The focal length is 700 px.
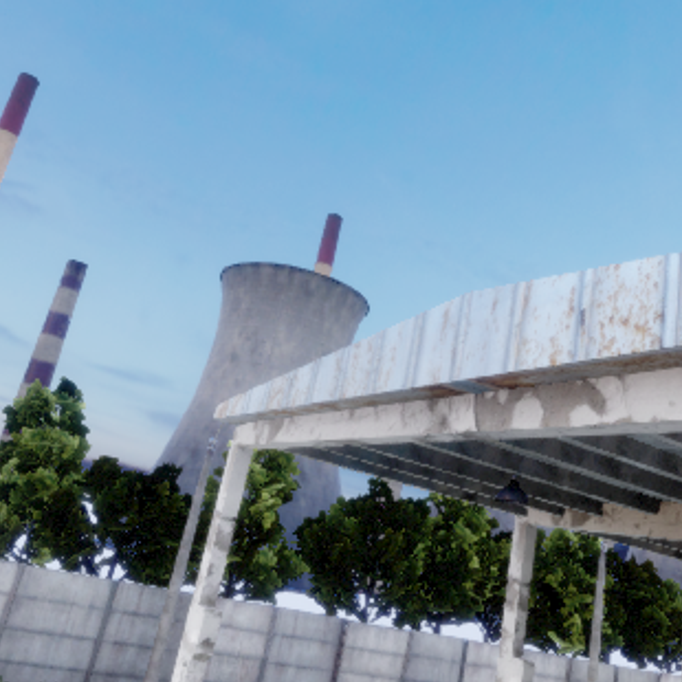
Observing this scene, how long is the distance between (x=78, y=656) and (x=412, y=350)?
20.4 metres

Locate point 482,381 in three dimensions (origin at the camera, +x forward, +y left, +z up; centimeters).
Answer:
(678, -136, -39)

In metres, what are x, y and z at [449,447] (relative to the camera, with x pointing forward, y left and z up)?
(10.93, -1.68, -1.64)

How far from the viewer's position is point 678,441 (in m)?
8.40

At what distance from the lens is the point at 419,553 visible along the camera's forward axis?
114ft

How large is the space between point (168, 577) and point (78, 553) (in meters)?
3.53

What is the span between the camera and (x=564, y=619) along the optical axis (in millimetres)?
37184

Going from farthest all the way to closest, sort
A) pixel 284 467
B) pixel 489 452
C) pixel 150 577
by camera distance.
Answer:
1. pixel 284 467
2. pixel 150 577
3. pixel 489 452

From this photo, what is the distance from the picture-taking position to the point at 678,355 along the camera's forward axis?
198 inches

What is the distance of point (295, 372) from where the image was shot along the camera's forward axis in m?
10.5

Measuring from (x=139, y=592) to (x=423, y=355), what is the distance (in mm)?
20002

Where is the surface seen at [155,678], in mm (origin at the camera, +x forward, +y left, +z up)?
(23024, 5983, -10868)

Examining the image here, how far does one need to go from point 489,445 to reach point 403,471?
2.35 meters

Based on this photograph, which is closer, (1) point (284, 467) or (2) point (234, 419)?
(2) point (234, 419)

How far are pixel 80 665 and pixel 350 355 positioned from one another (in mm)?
19254

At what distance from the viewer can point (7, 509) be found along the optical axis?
30.4 m

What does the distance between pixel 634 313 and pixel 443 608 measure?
99.6 feet

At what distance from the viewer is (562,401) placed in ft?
20.3

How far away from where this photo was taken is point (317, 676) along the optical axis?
2690cm

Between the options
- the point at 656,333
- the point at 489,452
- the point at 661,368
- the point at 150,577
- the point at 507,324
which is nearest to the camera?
the point at 656,333

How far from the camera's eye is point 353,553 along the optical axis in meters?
30.6

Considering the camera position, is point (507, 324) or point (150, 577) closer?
point (507, 324)

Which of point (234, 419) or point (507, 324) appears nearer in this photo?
point (507, 324)
